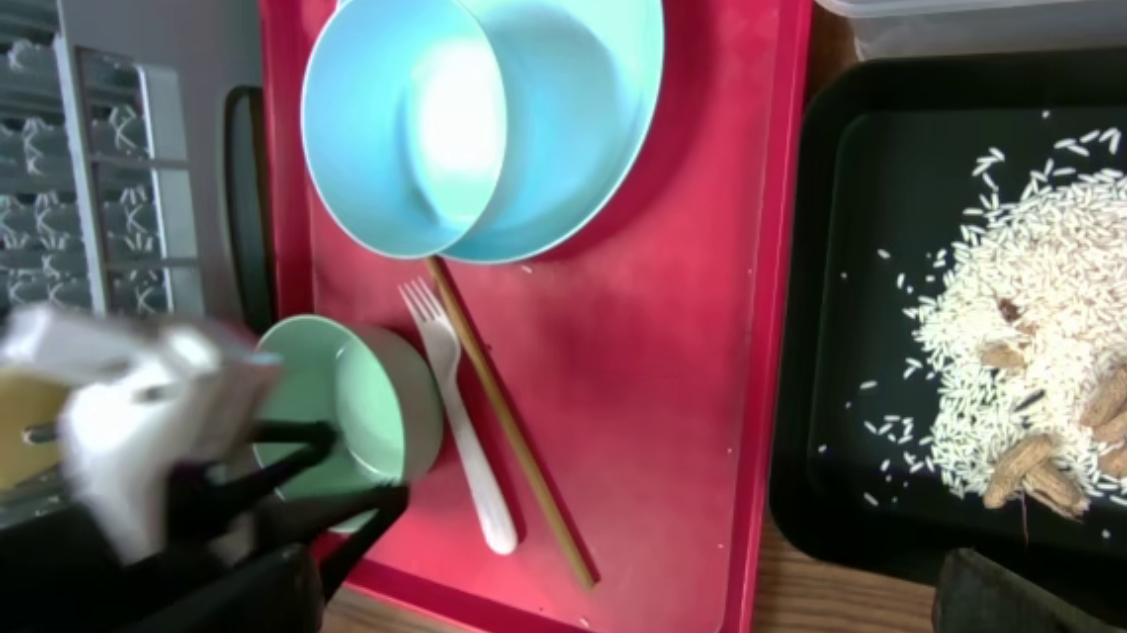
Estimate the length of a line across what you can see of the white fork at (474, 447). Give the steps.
Real size ≈ 16.0 cm
Endpoints: (417, 279), (510, 550)
Size in pixels = sqrt((510 - 417)^2 + (550 - 279)^2) = 287 px
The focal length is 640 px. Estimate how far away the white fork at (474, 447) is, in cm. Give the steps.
Distance = focal length * real size / size in pixels = 640 * 16.0 / 287 = 35.7 cm
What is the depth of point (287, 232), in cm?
38.1
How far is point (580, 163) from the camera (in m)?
0.31
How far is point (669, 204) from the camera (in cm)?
29.5
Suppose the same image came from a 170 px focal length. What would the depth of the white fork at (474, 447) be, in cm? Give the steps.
Distance = focal length * real size / size in pixels = 170 * 16.0 / 287 = 9.5 cm
